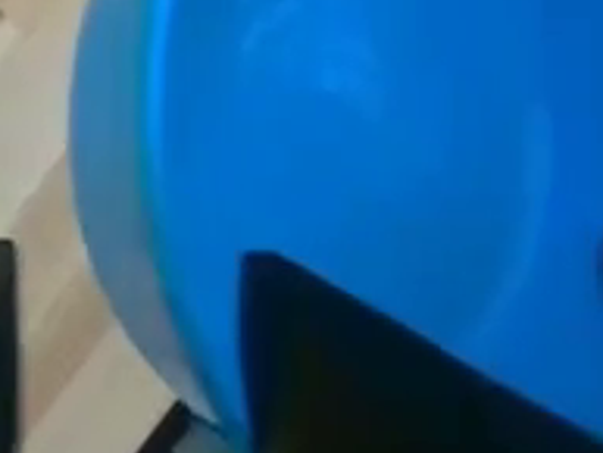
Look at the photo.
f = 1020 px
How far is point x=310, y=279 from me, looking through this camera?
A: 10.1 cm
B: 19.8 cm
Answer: A
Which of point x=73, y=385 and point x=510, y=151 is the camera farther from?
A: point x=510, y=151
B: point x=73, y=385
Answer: B
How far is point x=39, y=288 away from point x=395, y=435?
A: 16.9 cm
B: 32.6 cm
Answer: B
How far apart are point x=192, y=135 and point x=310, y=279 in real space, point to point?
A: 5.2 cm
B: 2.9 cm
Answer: A
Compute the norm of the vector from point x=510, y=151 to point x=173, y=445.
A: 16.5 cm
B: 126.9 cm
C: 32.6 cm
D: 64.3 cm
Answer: C
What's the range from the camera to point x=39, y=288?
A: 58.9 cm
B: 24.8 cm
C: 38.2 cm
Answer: C
